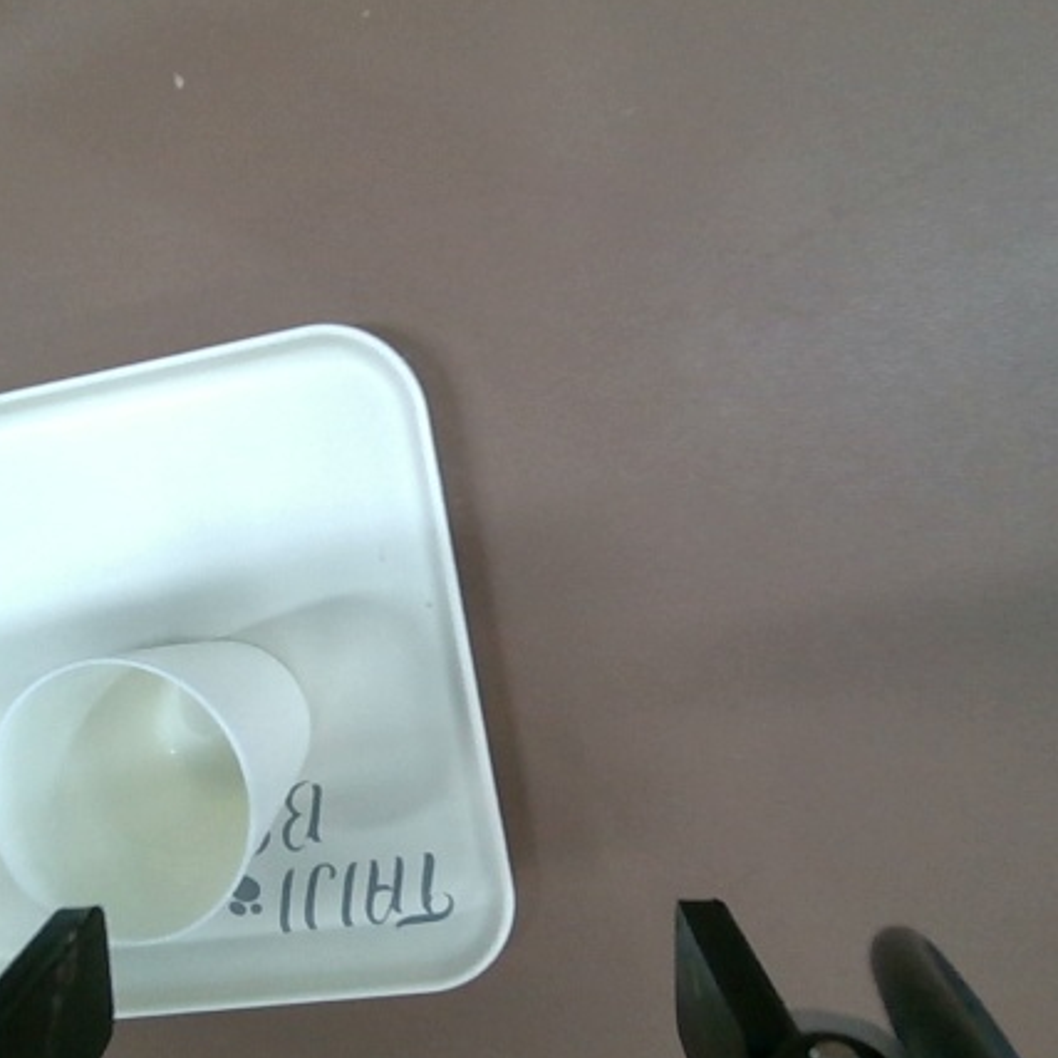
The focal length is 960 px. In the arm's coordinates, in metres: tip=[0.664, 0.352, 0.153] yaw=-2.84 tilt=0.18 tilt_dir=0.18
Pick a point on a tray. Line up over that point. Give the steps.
Tray: at (375, 965)
Where the gripper would land: (501, 705)
Error right in the image ~ -0.043 m
Error up in the image ~ -0.091 m
Image right, in the arm's axes = (cos(yaw), sin(yaw)) = (cos(-2.84), sin(-2.84)) = (-0.955, -0.297)
Image up, in the arm's axes = (-sin(yaw), cos(yaw)) = (0.297, -0.955)
Move = error right * image right + error up * image up = -0.043 * (-0.955, -0.297) + (-0.091) * (0.297, -0.955) = (0.014, 0.100) m
Target = tip + move = (0.664, 0.352) + (0.014, 0.100) = (0.678, 0.452) m
Distance to move = sqrt(0.014**2 + 0.100**2) = 0.101 m
Lined up before the move (within 0.02 m)? 0.101 >= 0.02, so no
